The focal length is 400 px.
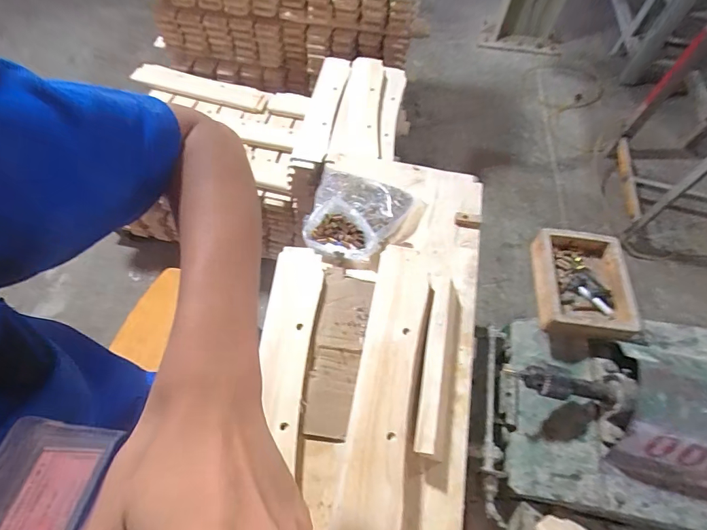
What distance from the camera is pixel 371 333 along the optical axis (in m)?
0.659

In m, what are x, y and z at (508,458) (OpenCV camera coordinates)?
(0.278, 0.346, 0.722)

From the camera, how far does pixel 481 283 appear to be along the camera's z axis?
1662mm

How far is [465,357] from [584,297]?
257mm

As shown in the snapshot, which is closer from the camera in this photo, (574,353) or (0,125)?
(0,125)

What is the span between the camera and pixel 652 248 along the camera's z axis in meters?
1.955

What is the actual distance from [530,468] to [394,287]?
15.09 inches

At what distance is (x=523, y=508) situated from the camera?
26.84 inches

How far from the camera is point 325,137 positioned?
118.7cm

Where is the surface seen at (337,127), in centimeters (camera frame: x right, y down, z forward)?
(-4.8, -41.2, 121.0)

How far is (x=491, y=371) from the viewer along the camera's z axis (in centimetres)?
75.5

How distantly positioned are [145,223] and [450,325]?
1.221m

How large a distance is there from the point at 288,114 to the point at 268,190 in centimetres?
36.7

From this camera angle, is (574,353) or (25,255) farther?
(574,353)

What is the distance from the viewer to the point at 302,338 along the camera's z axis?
67.9 centimetres

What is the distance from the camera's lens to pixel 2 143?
185mm

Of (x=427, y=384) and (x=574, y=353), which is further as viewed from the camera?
(x=574, y=353)

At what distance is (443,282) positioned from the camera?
73.1 centimetres

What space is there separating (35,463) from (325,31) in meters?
1.616

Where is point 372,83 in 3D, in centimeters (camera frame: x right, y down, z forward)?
(5.5, -53.6, 119.6)

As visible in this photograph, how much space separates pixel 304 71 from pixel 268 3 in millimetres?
299

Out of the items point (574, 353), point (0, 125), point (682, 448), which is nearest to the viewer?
point (0, 125)

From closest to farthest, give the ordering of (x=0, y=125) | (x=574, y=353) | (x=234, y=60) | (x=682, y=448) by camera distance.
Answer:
1. (x=0, y=125)
2. (x=682, y=448)
3. (x=574, y=353)
4. (x=234, y=60)
